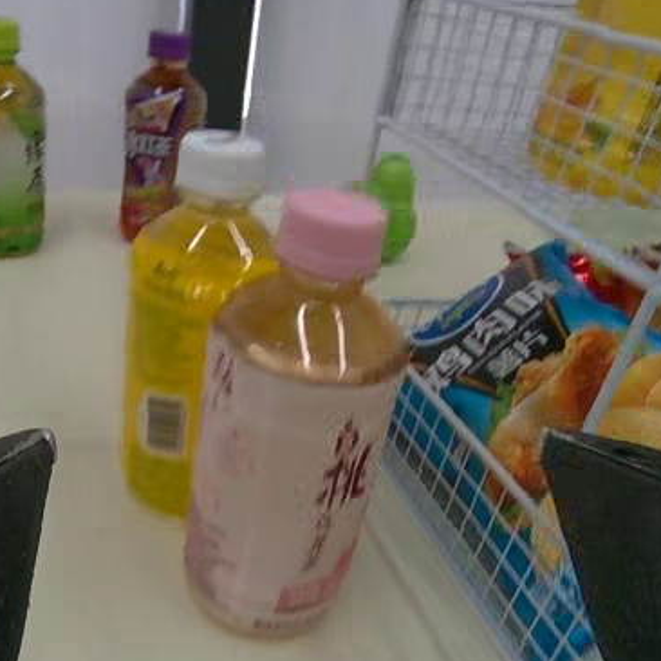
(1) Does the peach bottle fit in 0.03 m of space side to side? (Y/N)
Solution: N
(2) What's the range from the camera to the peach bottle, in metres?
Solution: 0.208 m
